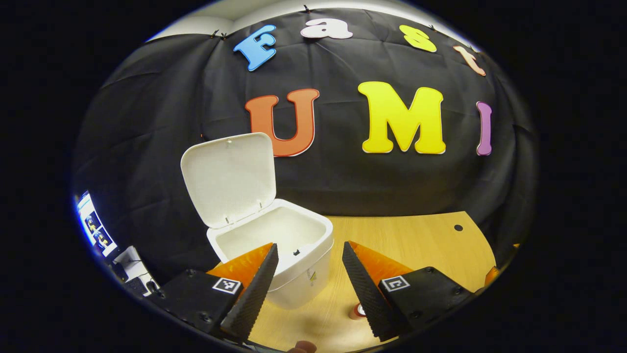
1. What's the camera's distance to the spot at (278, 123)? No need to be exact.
about 0.55 m
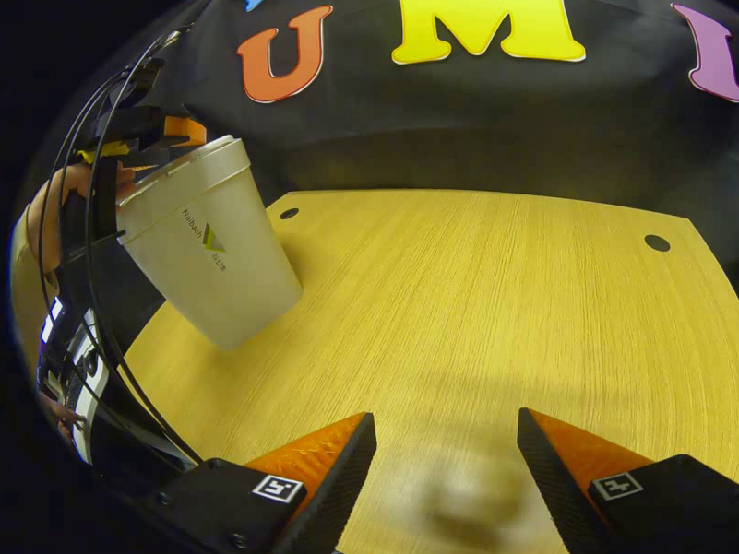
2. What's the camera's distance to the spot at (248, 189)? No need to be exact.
about 0.32 m
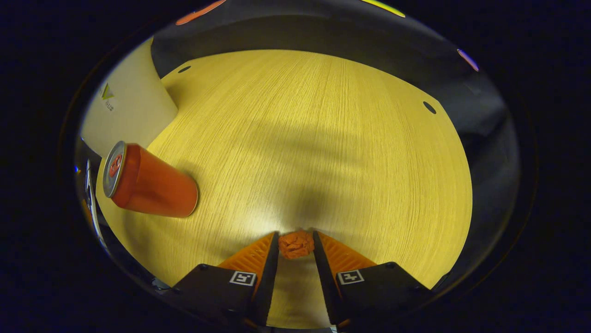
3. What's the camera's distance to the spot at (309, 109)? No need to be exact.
about 0.19 m
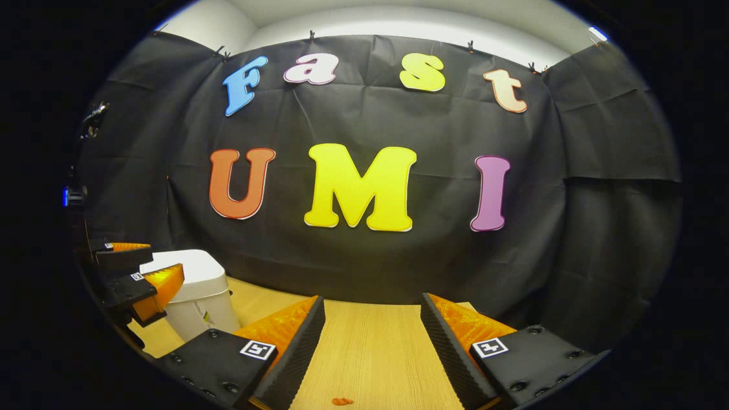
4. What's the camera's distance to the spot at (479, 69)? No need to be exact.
about 0.66 m
